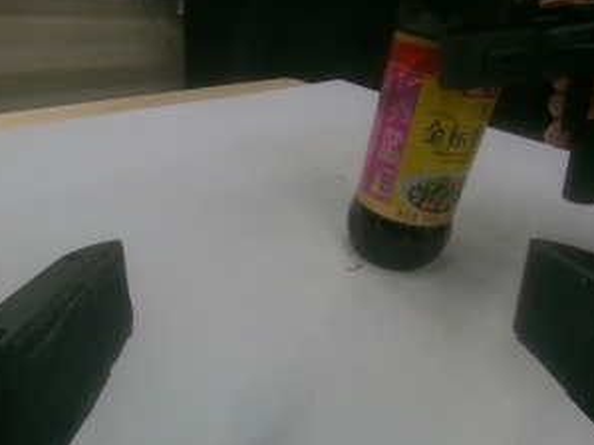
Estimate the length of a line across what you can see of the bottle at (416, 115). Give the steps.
Physical size ≈ 5.8 cm
Edges: (379, 102), (480, 139)
Apparent size = √((480 − 379)² + (139 − 102)²) = 108 px
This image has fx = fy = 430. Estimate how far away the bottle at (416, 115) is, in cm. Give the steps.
Depth = focal length × physical size ÷ apparent size = 430 × 5.8 ÷ 108 = 23.1 cm
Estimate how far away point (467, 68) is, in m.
0.193
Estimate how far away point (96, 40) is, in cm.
158.2
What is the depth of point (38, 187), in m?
0.289
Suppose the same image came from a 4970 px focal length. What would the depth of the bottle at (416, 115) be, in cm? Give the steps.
Depth = focal length × physical size ÷ apparent size = 4970 × 5.8 ÷ 108 = 266.9 cm
